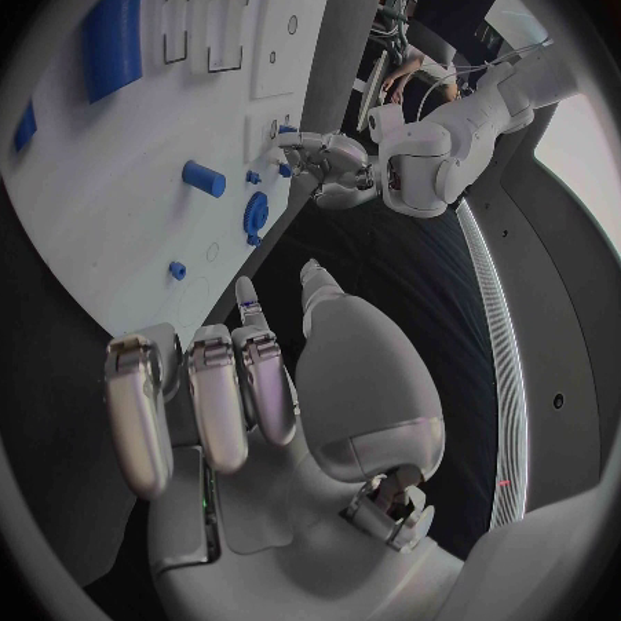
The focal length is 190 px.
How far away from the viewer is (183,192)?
125 mm

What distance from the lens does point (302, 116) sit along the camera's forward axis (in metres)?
0.280

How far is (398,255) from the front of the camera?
119.8 centimetres

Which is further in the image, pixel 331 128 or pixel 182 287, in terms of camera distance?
pixel 331 128

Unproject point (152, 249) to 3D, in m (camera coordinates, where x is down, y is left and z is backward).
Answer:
(-0.040, 0.131, -0.116)

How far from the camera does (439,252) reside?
58.28 inches

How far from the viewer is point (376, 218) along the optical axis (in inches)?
51.07

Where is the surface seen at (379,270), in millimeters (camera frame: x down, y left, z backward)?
(-192, -416, -1063)

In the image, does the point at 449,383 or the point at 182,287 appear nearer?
the point at 182,287

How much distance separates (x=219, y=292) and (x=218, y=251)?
70mm

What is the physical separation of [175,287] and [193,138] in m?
0.118

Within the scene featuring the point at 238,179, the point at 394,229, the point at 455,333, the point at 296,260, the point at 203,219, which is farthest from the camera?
the point at 394,229

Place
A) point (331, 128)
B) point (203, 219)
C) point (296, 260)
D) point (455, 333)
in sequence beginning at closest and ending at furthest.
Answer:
point (203, 219), point (331, 128), point (296, 260), point (455, 333)

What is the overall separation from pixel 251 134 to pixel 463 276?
2.097 metres

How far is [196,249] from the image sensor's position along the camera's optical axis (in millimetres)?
182

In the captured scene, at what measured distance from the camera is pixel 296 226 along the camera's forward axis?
990 millimetres

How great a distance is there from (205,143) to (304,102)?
0.249 m

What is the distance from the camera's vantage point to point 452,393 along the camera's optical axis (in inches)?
35.77

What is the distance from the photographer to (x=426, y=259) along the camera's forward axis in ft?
4.331

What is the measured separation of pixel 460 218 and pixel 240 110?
11.129 ft

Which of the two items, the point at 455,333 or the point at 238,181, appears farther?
the point at 455,333

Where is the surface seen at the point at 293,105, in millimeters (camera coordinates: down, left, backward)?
(-261, 24, -223)

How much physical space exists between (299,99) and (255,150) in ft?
0.433
